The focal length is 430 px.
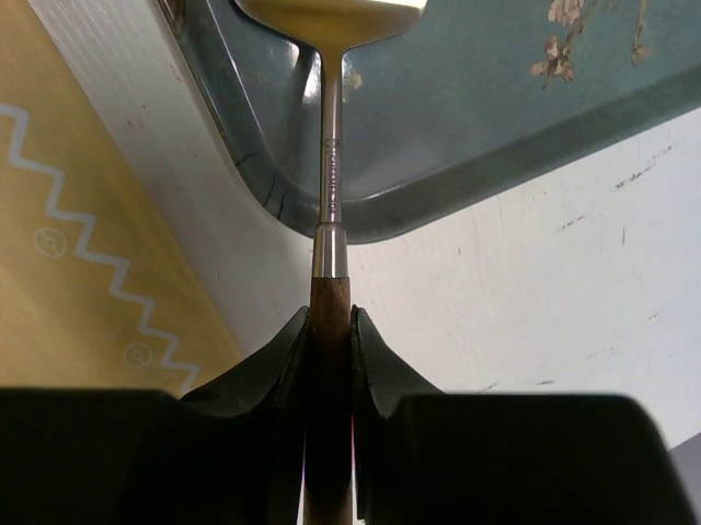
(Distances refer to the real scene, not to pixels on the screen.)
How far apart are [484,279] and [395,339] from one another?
52 mm

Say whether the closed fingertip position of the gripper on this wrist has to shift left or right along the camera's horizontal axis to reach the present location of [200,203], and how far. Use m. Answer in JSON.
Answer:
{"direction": "left", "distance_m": 0.046}

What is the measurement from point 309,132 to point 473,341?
13.9 cm

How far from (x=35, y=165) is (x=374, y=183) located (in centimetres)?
11.0

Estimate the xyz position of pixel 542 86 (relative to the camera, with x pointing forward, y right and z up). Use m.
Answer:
(0.164, 0.074, 0.070)

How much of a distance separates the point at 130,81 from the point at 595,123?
0.172m

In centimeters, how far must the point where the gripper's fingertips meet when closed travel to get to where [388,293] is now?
5.0

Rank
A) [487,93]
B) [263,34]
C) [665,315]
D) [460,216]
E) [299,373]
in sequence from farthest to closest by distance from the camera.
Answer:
[665,315]
[460,216]
[487,93]
[263,34]
[299,373]

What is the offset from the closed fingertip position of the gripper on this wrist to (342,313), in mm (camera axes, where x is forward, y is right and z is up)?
(-33, 4, 5)

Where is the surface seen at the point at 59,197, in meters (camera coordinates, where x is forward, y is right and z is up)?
(0.133, -0.092, 0.023)

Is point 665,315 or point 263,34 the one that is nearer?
point 263,34

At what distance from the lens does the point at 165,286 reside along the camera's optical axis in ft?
0.514

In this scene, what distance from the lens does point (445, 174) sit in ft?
0.553

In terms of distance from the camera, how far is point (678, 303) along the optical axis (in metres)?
0.265

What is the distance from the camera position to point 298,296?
7.09 inches

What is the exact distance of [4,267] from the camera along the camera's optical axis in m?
0.138

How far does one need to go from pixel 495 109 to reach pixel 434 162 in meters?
0.030

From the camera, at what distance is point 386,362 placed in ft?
0.312

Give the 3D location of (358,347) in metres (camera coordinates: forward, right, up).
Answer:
(0.105, 0.002, -0.019)

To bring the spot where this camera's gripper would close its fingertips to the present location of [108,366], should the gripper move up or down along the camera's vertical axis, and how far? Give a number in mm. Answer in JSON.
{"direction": "down", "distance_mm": 21}

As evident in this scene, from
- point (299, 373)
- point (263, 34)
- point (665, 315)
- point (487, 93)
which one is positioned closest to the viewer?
point (299, 373)

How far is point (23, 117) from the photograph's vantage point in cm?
12.2

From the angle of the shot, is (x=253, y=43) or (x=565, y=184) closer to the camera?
(x=253, y=43)

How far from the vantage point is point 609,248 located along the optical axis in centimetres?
22.4

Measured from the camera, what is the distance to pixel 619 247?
22.6 cm

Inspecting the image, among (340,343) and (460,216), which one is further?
(460,216)

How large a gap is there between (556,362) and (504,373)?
37mm
